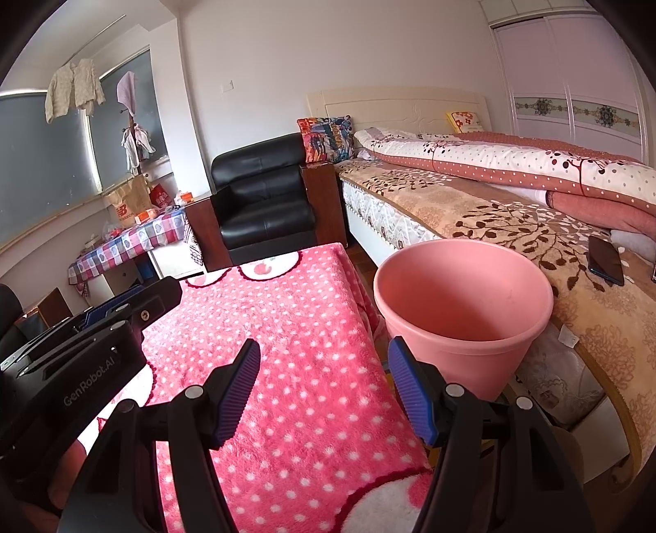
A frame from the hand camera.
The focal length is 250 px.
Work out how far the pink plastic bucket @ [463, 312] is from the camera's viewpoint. roughly 38.1 cm
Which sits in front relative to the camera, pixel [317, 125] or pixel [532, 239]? pixel [532, 239]
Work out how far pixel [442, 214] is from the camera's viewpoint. roughly 52.9 cm
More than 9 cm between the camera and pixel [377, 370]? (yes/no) yes
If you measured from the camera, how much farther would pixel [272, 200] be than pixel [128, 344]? roughly 154.4 cm
